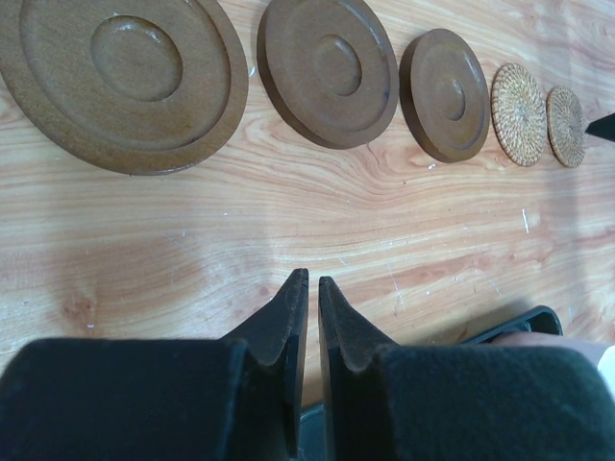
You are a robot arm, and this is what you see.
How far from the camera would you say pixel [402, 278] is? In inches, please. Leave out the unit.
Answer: 11
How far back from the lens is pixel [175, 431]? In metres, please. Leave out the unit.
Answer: 0.03
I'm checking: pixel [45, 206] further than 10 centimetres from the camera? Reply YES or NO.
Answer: YES
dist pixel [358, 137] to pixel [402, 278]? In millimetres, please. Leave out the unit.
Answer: 109
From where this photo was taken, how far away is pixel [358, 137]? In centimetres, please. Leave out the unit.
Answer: 25
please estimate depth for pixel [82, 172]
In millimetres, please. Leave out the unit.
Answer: 168
